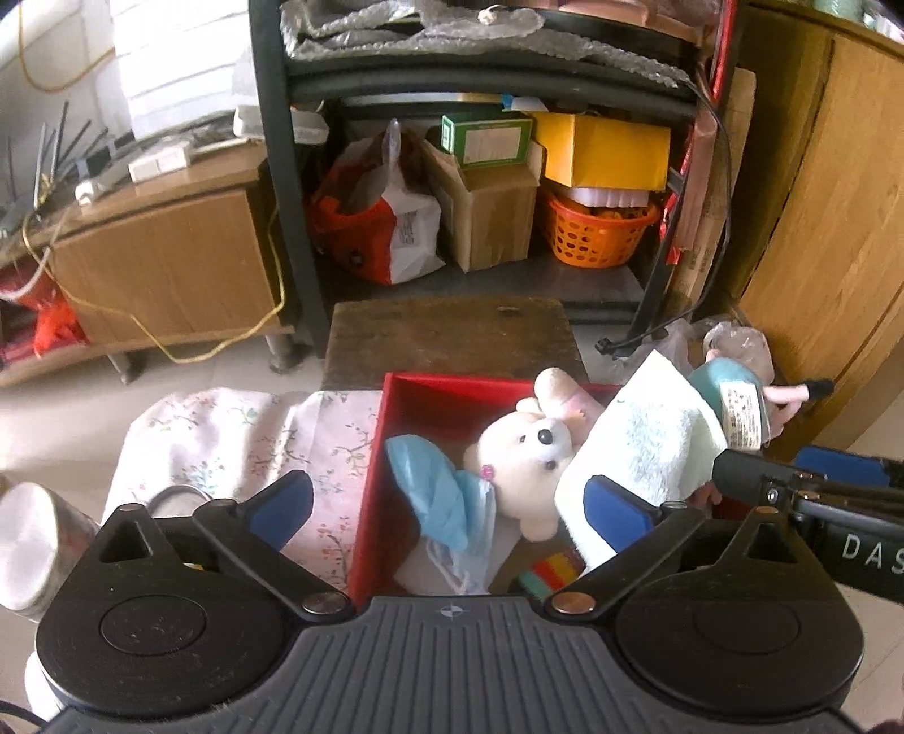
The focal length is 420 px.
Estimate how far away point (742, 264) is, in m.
0.680
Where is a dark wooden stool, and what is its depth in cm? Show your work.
Position in the image: (509, 337)
Endpoints: (328, 345), (573, 337)
Span in pixels = √((573 - 328)² + (345 - 337)²) = 245 px
Real span ≈ 27.3 cm
Depth = focal length × real span / span in pixels = 420 × 27.3 / 245 = 46.8 cm
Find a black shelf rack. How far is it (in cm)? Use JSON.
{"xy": [287, 82], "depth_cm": 35.8}
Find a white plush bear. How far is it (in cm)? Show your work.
Position in the image: (525, 449)
Endpoints: (497, 505), (569, 433)
Span in pixels = √((569 - 497)² + (505 - 433)²) = 102 px
Real span ≈ 6.7 cm
Depth = focal length × real span / span in pixels = 420 × 6.7 / 102 = 27.6 cm
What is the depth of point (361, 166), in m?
0.620
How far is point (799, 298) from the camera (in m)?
0.536
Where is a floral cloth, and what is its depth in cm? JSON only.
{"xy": [224, 442], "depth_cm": 33.9}
